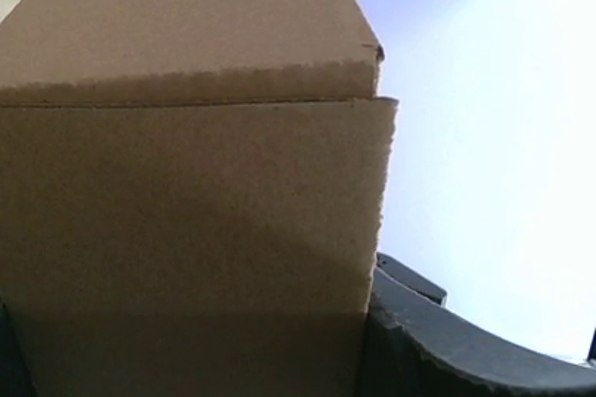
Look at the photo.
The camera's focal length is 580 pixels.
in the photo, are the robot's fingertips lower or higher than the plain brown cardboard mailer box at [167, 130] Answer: Lower
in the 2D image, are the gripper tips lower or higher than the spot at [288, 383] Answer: Higher
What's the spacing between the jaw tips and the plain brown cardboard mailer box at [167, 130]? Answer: About 0.074 metres
